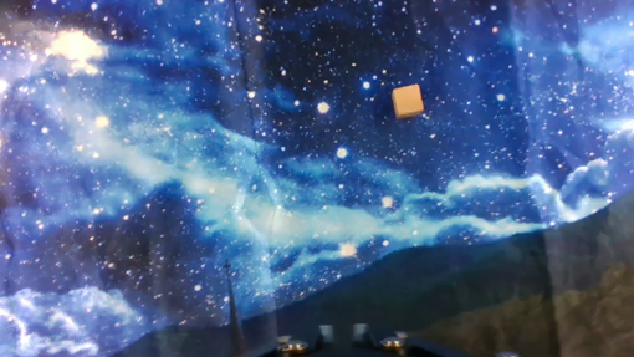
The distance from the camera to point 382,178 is 0.429 metres.
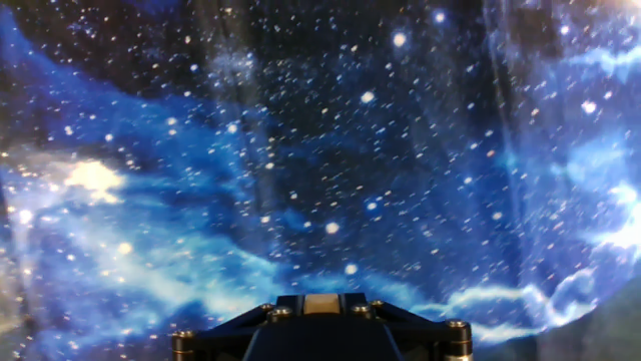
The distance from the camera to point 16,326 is 0.374 metres.
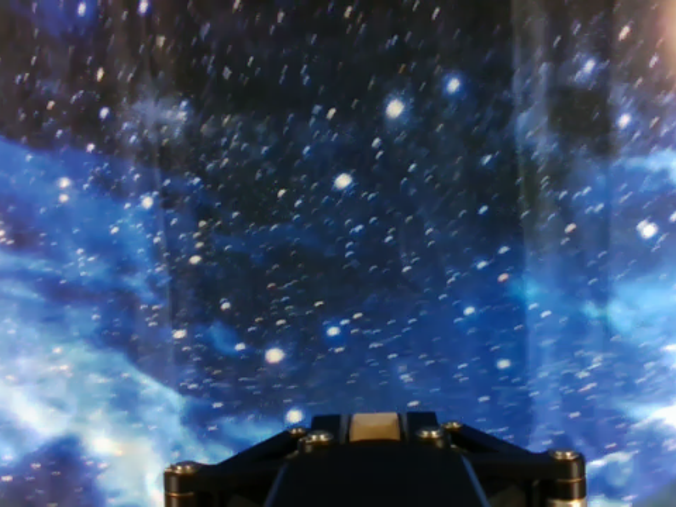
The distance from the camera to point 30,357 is 0.383 metres.
